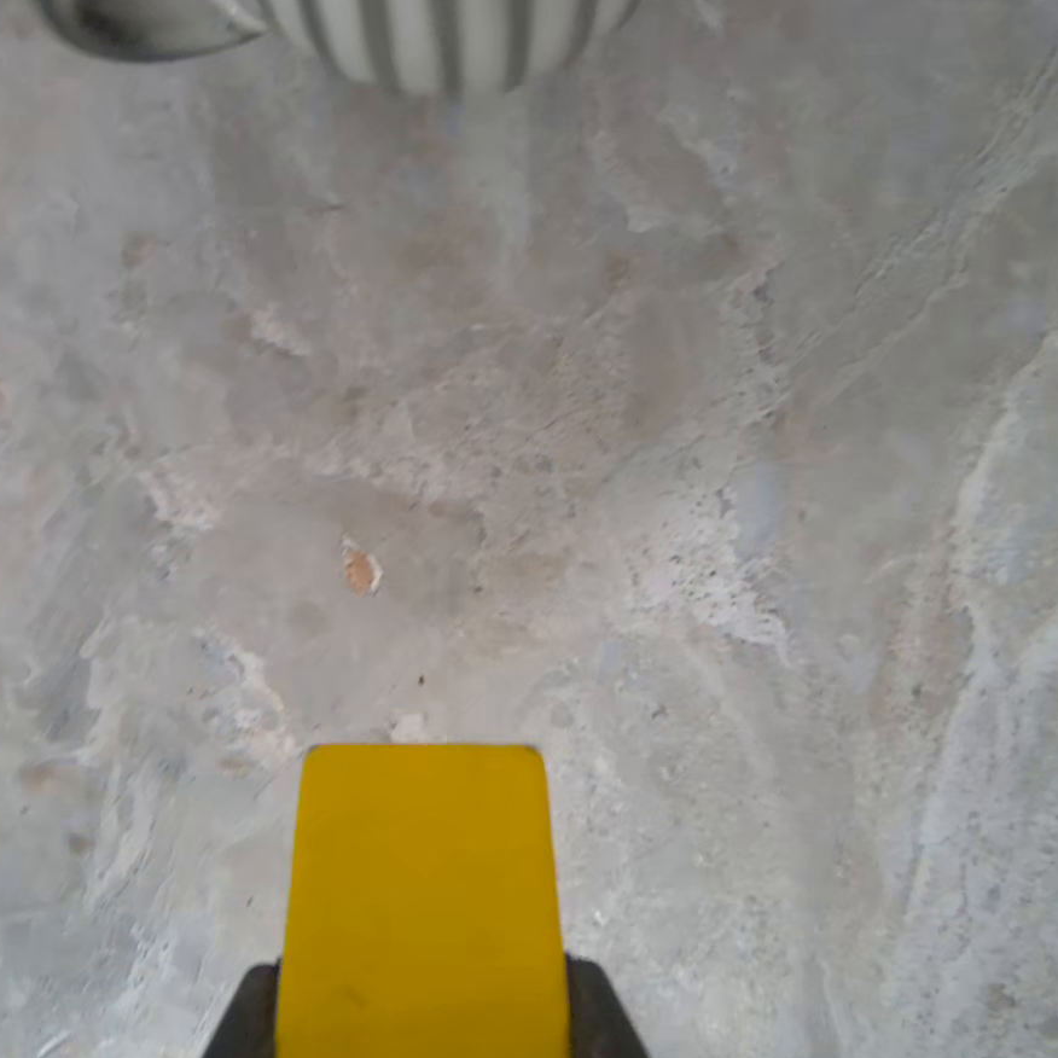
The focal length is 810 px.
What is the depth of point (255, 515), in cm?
18.1
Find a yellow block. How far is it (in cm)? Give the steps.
Pixel: (422, 1022)
Edges: (282, 970), (566, 974)
Span in pixels = √((566 - 282)² + (974 - 970)²) = 284 px
True span ≈ 2.9 cm
Depth = focal length · true span / span in pixels = 810 · 2.9 / 284 = 8.3 cm
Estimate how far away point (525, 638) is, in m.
0.180
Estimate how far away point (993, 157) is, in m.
0.171
